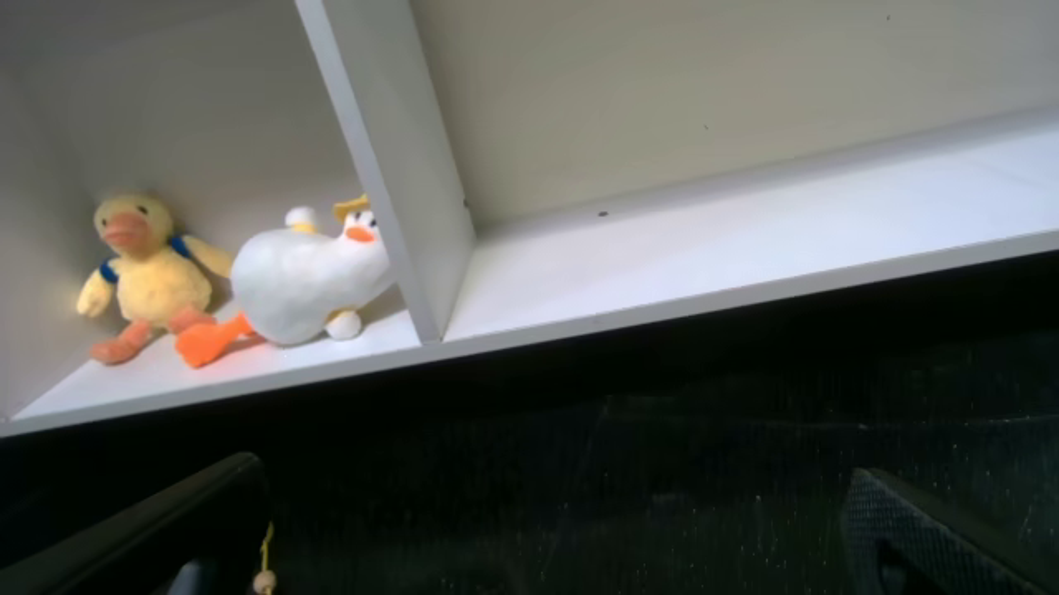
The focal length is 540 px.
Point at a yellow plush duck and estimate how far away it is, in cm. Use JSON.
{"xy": [144, 270], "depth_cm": 41.9}
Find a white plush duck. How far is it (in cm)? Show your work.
Position in the image: (298, 286)
Endpoints: (270, 231), (290, 343)
Apparent size = √((290 - 270)² + (343 - 231)²) = 114 px
Physical size ≈ 7.4 cm
Distance = focal length · physical size / apparent size = 540 · 7.4 / 114 = 35.1 cm
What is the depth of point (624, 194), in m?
0.49
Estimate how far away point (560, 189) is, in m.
0.49
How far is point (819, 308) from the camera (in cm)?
40.4
